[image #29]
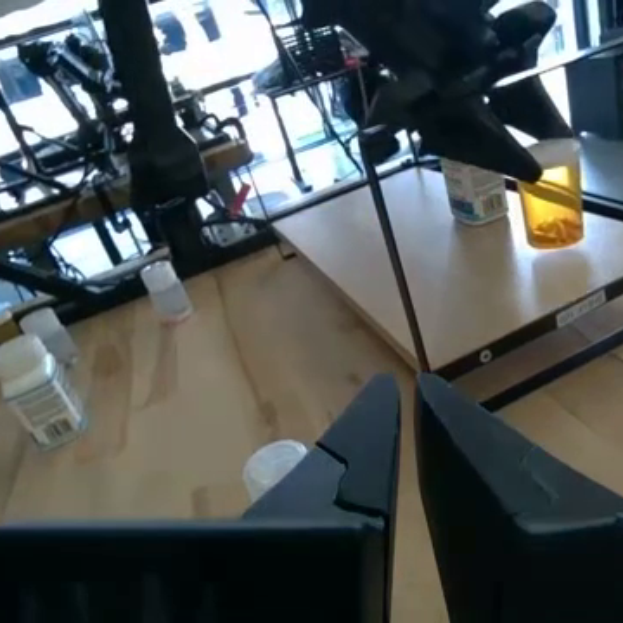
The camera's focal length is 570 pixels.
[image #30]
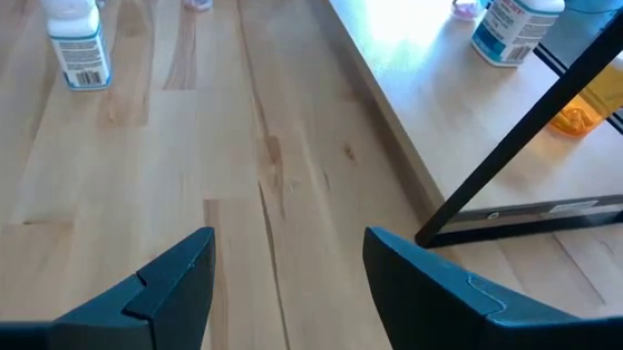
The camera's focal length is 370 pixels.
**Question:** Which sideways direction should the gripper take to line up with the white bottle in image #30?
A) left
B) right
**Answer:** A

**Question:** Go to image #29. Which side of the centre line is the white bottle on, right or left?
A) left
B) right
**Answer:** B

